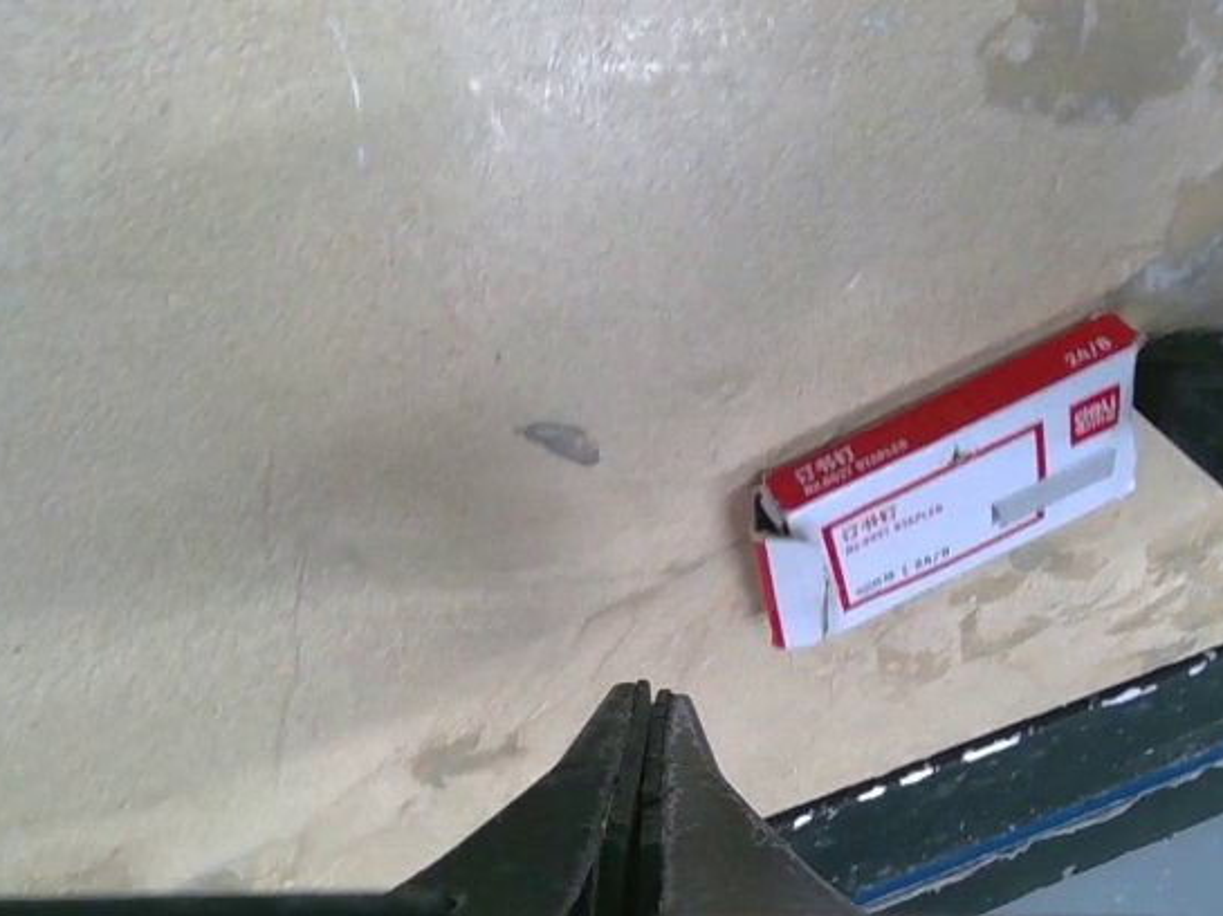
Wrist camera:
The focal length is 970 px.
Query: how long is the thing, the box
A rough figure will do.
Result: about 7 centimeters
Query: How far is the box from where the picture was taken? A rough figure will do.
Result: about 17 centimeters
